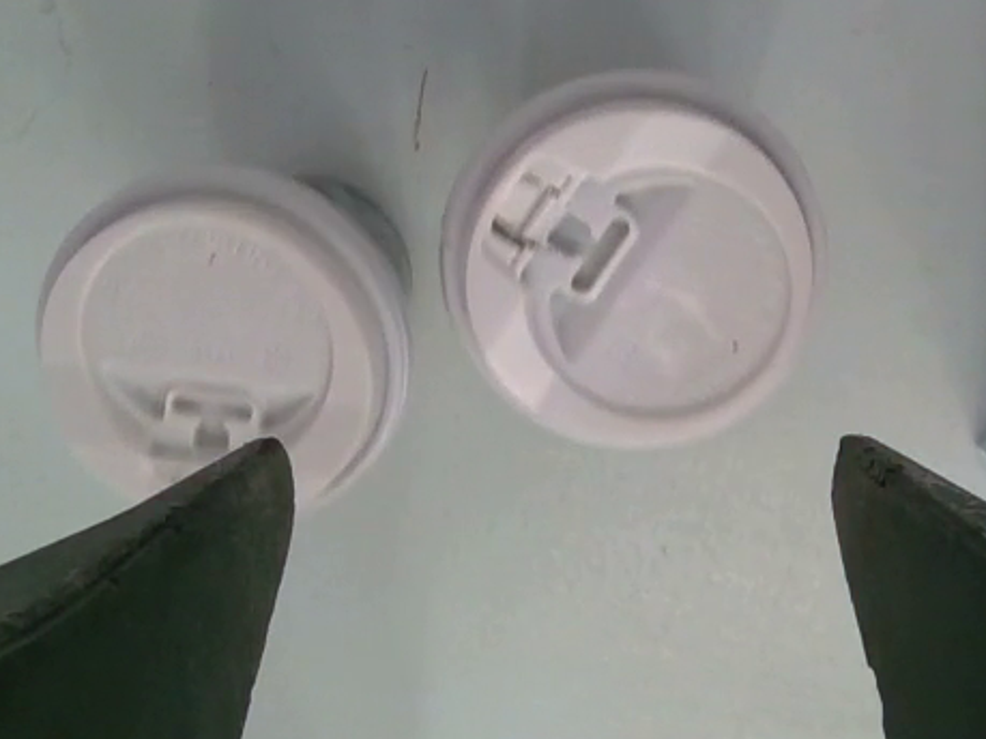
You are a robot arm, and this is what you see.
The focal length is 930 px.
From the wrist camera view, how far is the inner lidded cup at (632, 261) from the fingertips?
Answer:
2.8 inches away.
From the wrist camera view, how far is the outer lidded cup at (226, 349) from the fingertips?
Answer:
4.0 inches away.
